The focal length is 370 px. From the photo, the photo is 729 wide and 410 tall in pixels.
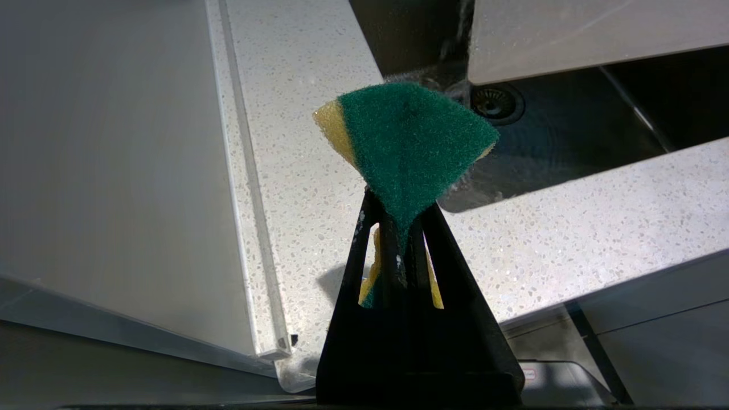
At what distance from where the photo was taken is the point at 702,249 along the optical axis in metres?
0.309

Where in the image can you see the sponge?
(407, 143)

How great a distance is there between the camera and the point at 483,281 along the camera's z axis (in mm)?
298

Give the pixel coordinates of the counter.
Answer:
(296, 114)

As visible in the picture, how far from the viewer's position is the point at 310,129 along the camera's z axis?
385 millimetres

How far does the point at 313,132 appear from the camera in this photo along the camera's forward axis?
1.249ft
